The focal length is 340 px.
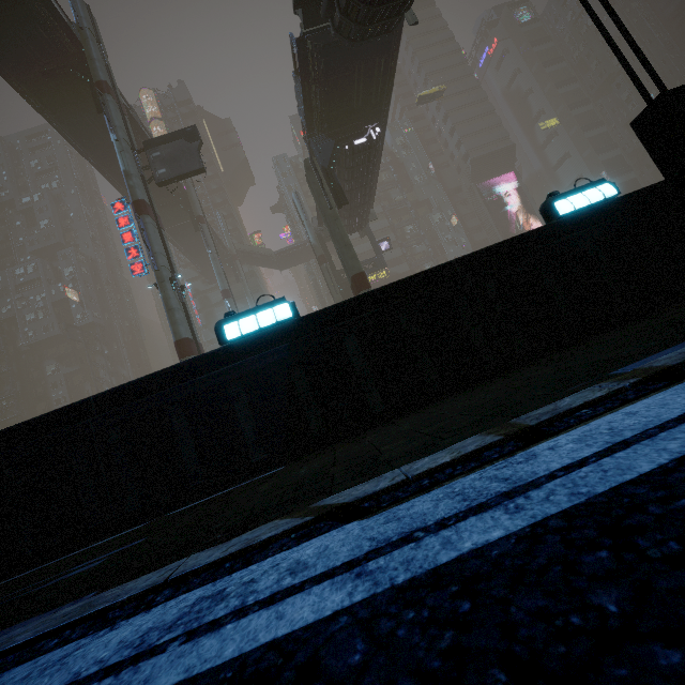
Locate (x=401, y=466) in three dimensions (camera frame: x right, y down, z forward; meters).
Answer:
(0.36, 0.75, 2.08)

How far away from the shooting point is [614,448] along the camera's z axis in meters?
1.14

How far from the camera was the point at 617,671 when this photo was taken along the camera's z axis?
1.51 ft

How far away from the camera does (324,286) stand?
2395 inches

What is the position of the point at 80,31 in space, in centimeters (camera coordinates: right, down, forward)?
(-1720, -2044, 2252)

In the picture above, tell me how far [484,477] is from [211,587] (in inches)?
48.0

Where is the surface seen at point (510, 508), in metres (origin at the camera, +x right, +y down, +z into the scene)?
(0.50, 0.49, 1.02)

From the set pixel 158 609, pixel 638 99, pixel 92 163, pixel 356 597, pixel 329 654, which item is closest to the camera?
pixel 329 654

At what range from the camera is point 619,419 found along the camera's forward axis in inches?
55.1

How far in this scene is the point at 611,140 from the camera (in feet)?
241

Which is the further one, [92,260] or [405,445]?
[92,260]

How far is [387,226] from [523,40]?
61.3 meters

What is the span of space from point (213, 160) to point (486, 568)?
7909 centimetres

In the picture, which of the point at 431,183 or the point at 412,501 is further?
the point at 431,183

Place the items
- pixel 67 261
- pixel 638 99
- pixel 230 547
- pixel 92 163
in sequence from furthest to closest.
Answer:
1. pixel 638 99
2. pixel 67 261
3. pixel 92 163
4. pixel 230 547

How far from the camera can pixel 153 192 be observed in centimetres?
3688

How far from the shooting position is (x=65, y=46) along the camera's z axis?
74.6 feet

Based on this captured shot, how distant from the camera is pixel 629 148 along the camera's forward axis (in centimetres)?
7919

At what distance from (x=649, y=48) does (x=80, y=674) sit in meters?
121

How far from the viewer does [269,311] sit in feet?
17.7

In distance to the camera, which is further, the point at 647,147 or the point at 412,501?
the point at 647,147

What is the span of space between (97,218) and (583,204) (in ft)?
298

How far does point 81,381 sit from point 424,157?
252ft
